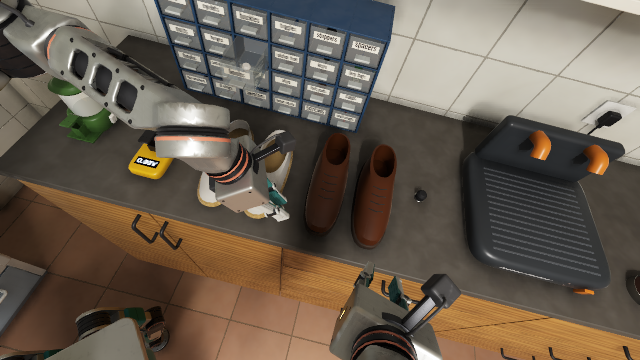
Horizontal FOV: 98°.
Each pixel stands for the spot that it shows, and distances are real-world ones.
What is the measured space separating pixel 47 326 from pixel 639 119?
2.296 m

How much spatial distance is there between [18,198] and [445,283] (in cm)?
210.1

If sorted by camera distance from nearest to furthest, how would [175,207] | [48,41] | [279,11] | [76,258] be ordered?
[48,41] → [279,11] → [175,207] → [76,258]

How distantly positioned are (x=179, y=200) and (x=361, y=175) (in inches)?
17.67

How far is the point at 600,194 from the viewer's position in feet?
2.816

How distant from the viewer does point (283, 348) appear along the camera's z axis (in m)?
1.295

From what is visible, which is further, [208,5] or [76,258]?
[76,258]

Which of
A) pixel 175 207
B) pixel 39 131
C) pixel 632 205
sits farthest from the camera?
pixel 632 205

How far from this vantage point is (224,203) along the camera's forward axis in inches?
16.07

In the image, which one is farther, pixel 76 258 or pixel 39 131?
pixel 76 258

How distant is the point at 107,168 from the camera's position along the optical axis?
690mm

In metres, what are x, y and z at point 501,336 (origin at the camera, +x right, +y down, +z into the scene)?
(0.656, 0.566, 1.019)

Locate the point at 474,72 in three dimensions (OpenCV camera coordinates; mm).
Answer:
(443, -308, 807)

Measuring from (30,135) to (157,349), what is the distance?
98.3 centimetres

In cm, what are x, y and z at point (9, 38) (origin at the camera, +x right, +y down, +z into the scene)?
(-39.7, -18.1, 36.0)

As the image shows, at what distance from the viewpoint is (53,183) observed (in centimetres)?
65.3

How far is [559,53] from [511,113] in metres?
0.207

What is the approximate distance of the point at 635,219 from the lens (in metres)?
0.826

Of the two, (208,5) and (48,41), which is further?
(208,5)

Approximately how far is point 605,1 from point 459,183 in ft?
1.611

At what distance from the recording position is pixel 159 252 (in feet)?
3.573

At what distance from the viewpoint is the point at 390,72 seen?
0.863 meters

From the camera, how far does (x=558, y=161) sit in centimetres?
75.1
